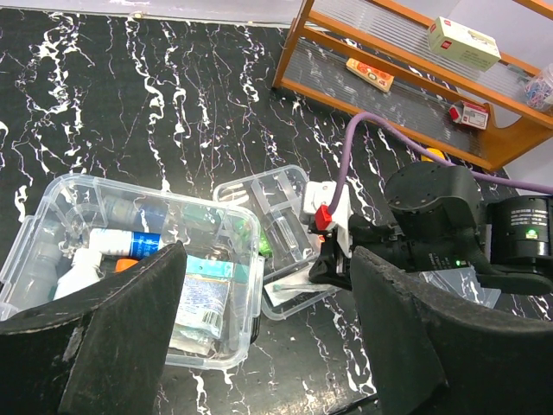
How far is the teal-labelled pack at (203, 298) beyond where the jaws currently end, along the gripper axis?
Answer:
Roughly 3.6in
How much farther forward along the approach axis is the white bottle at (108, 245) than the fingertips?
Answer:
Roughly 5.7in
Is the medicine kit box at (52, 194) positioned less than 4.4in from the arm's fingertips?
Answer:
No
Should you shift left or right to be lined up with the teal-labelled pack at (203, 298)?
Answer:
Left
State whether the white bottle at (108, 245) appears left or right of the gripper.
Answer:
Left
